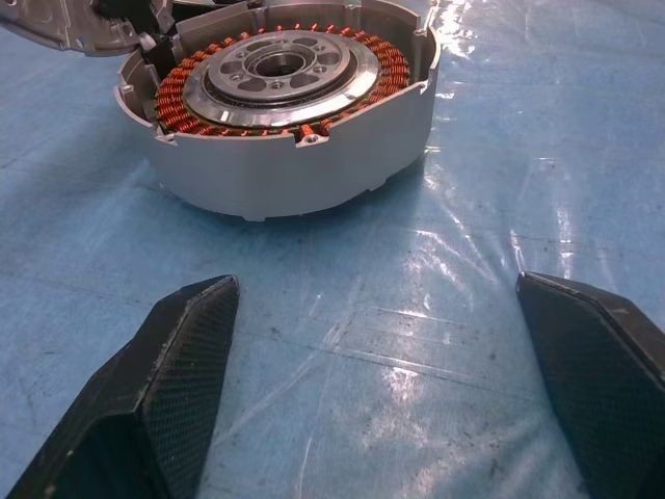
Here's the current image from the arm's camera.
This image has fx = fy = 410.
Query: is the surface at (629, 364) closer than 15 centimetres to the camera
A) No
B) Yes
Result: B) Yes
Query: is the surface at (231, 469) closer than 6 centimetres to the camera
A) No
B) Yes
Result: A) No
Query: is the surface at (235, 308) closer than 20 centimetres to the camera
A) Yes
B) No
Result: A) Yes
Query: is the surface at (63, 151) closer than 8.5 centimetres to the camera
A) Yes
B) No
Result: B) No
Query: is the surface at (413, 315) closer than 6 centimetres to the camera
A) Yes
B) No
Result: B) No
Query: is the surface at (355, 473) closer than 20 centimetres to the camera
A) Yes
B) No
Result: A) Yes
